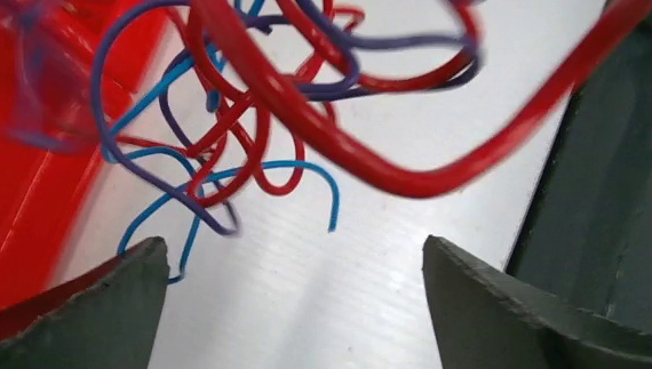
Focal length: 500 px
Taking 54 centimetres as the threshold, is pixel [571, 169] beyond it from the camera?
No.

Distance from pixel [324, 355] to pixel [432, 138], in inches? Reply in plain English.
A string stretched from pixel [432, 138] to pixel [324, 355] would measure 5 inches.

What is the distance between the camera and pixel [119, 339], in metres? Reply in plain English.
The z-distance from the camera to pixel [119, 339] is 0.11 metres.

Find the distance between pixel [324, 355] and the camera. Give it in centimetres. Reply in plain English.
From the viewpoint of this photo, pixel [324, 355] is 26 centimetres away.

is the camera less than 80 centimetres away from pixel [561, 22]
Yes.

